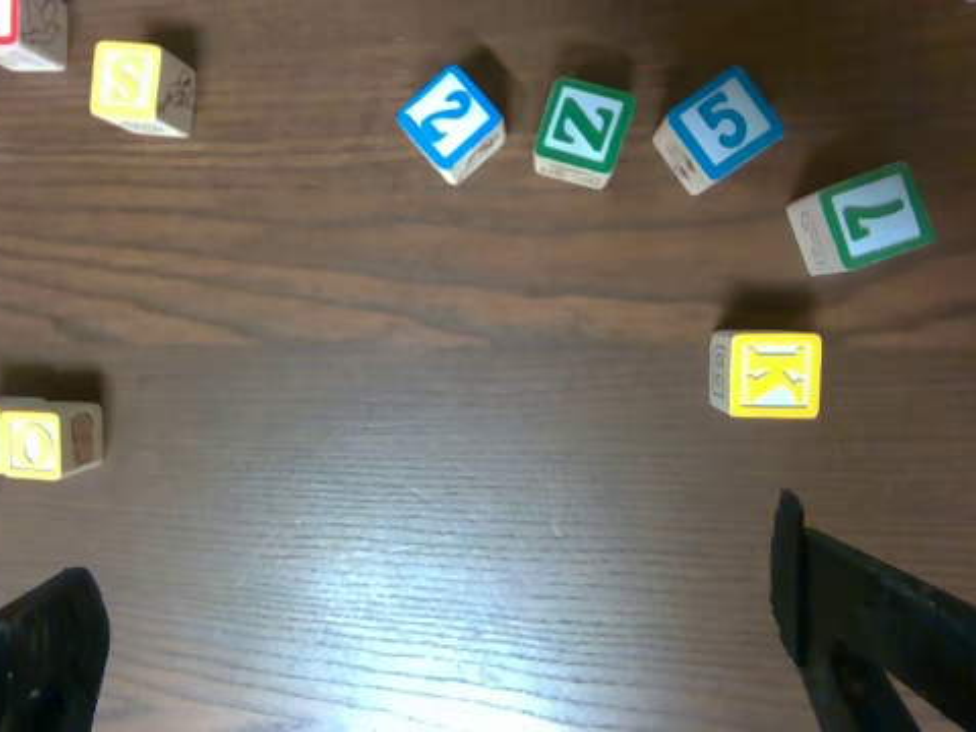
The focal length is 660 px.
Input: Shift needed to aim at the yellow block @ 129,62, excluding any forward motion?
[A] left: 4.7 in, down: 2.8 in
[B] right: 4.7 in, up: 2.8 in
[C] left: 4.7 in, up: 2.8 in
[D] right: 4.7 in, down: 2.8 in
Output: C
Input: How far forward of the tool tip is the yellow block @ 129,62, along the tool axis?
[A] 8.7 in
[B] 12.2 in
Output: A
